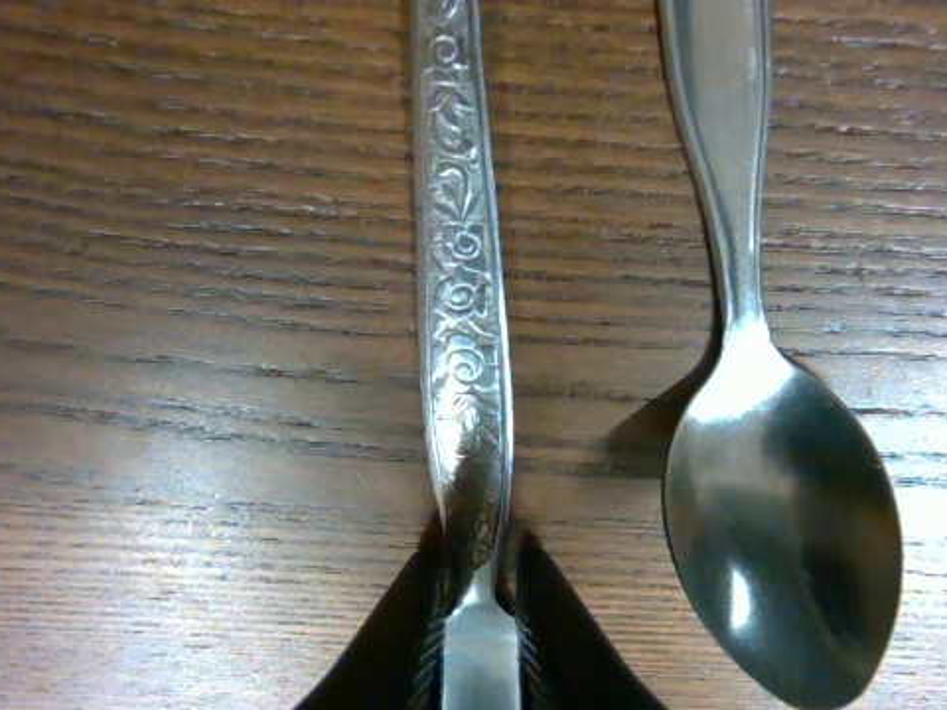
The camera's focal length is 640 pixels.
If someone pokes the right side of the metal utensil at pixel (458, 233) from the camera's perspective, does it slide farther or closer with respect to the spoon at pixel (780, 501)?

Farther.

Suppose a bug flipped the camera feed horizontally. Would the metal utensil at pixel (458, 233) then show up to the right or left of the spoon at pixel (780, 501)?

Right.

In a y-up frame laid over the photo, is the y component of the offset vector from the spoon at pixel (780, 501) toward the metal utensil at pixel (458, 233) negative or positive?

Positive.

